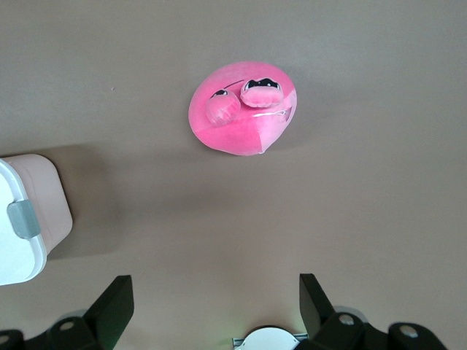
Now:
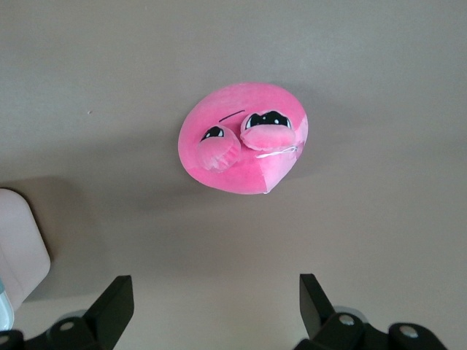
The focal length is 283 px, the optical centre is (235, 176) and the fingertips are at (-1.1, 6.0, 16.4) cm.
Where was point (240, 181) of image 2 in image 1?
[240, 138]
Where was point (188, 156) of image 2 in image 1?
[197, 119]
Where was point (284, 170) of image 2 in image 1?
[276, 132]
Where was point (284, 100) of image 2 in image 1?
[276, 75]
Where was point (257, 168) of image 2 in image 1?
[253, 126]
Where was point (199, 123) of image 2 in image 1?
[207, 91]
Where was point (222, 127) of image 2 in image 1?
[226, 90]
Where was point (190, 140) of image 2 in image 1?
[199, 105]
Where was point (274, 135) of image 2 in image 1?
[266, 93]
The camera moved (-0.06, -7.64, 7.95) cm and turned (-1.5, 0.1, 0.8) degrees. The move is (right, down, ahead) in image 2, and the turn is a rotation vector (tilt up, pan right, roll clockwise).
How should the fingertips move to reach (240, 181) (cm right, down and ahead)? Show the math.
Match in image 1: (240, 138)
Lens distortion: small
Without the rotation = (240, 138) rotated by (1.5, -0.1, -0.8) degrees = (239, 130)
Shift in y = 130 − 181 = -51 px
Pixels from centre = 130 − 176 = -46 px
Depth = (focal length × move down − pixels from centre × move ahead) ÷ shift = (283 × (-7.64) − (-46) × 7.95) ÷ (-51) = (-2162.12 − (-365.7)) ÷ (-51) = -1796.42 ÷ (-51) = 35.2 cm
Right of the camera = (x − centre x) × depth ÷ focal length = (240 − 235) × 35.2 ÷ 283 = 0.6 cm
Down from the camera = (y − centre y) × depth ÷ focal length = (181 − 176) × 35.2 ÷ 283 = 0.6 cm
From the fingertips = (right, down, depth) − fingertips = (0.6, 0.6, 35.2) − (-1.1, 6.0, 16.4) = (1.7, -5.4, 18.8) cm
Would the fingertips close on that exact spot? no
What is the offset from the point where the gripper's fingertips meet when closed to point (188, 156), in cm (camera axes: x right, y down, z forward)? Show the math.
Match in image 1: (197, 119)
Lens distortion: small
Without the rotation = (197, 119) rotated by (1.5, -0.1, -0.8) degrees = (195, 112)
Shift in y = 112 − 156 = -44 px
Pixels from centre = 112 − 176 = -64 px
Depth = (focal length × move down − pixels from centre × move ahead) ÷ shift = (283 × (-7.64) − (-64) × 7.95) ÷ (-44) = (-2162.12 − (-508.8)) ÷ (-44) = -1653.32 ÷ (-44) = 37.6 cm
Right of the camera = (x − centre x) × depth ÷ focal length = (188 − 235) × 37.6 ÷ 283 = -6.2 cm
Down from the camera = (y − centre y) × depth ÷ focal length = (156 − 176) × 37.6 ÷ 283 = -2.7 cm
From the fingertips = (right, down, depth) − fingertips = (-6.2, -2.7, 37.6) − (-1.1, 6.0, 16.4) = (-5.1, -8.7, 21.2) cm
Would the fingertips close on that exact spot? no
